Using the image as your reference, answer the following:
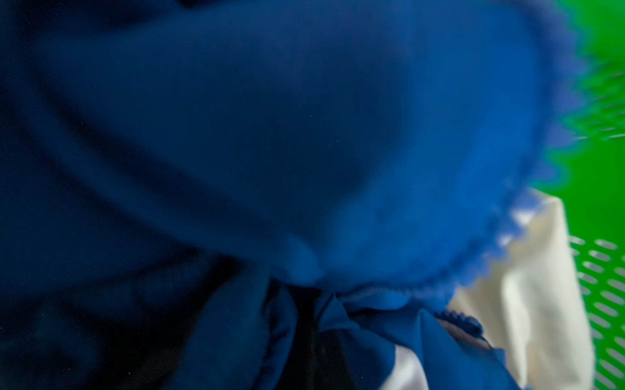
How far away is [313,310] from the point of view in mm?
85

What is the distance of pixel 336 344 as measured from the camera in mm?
70

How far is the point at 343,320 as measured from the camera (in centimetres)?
8.4

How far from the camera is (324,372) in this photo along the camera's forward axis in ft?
0.201

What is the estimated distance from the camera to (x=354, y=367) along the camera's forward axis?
0.260 ft

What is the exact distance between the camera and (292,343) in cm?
7.3

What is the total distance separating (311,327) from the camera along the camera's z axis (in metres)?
0.078

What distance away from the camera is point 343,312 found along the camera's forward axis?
3.39 inches
